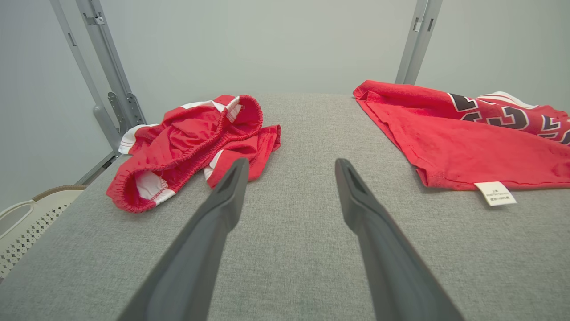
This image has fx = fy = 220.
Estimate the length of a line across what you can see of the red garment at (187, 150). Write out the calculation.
True size ≈ 17.9 cm
Endpoints: (117, 171), (278, 125)
Size in the image = √((278 - 117)² + (171 - 125)²) = 167 px
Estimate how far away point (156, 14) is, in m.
0.640
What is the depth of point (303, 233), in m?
0.197
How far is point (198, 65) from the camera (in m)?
0.731
